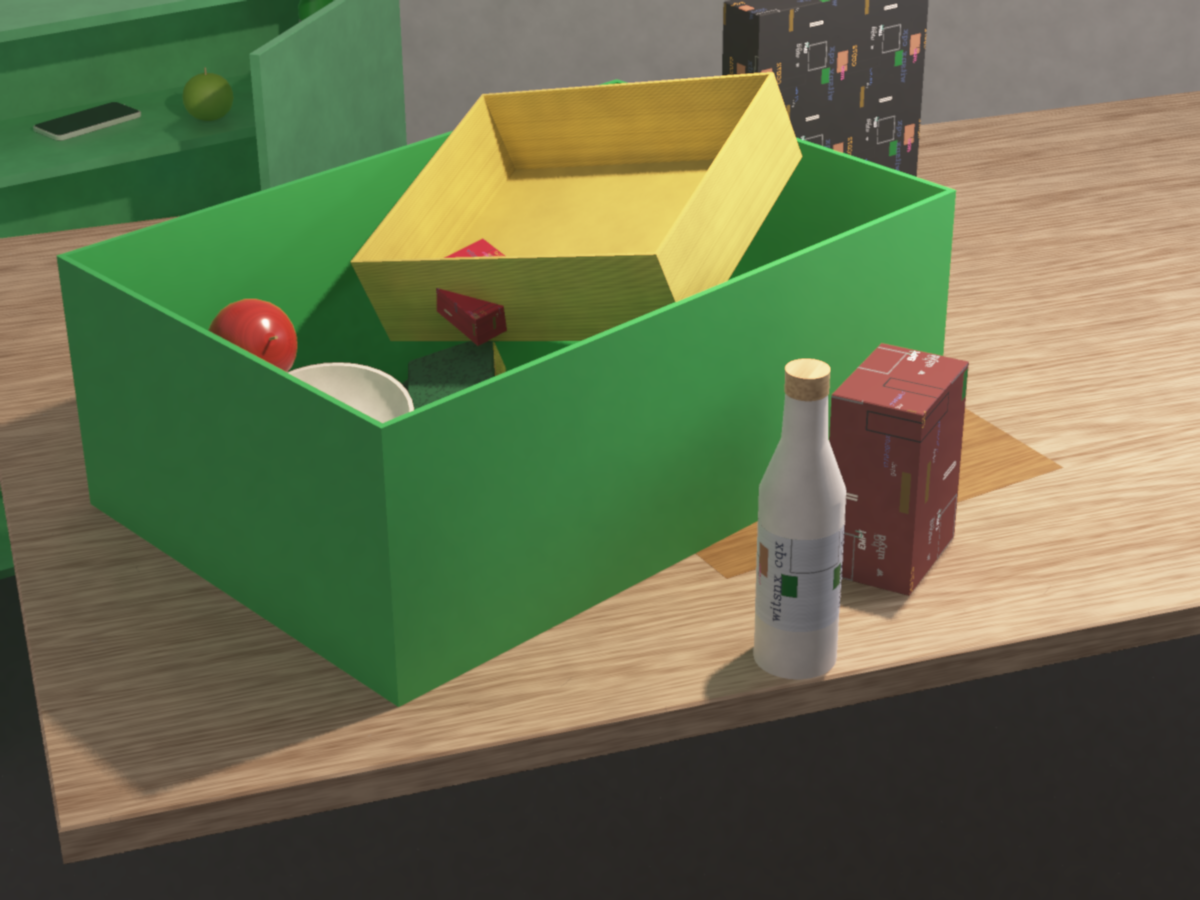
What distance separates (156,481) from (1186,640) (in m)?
1.794

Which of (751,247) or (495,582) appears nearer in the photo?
(495,582)

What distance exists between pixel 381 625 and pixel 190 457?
0.749 feet

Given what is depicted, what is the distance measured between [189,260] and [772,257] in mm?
527

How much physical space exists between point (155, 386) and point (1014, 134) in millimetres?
1266

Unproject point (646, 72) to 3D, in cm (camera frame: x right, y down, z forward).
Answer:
(9.4, -76.3, 430.5)

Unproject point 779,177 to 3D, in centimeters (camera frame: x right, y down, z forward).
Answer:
(14.6, -22.1, 173.1)

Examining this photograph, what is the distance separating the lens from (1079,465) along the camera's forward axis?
178.9cm

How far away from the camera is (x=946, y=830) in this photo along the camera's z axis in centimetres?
261.7

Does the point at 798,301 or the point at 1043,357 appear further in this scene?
the point at 1043,357

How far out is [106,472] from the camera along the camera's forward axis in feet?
5.579

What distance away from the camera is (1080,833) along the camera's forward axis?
2.611m

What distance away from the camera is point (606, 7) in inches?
167.73

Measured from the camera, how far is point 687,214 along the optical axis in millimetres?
1604

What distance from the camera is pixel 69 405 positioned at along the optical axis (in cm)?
189.9

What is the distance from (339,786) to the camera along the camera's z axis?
1.424 meters

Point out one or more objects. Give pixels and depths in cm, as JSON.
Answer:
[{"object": "bin", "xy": [583, 202], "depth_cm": 182.4}, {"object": "box", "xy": [898, 463], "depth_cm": 156.3}]

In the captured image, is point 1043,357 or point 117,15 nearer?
point 1043,357
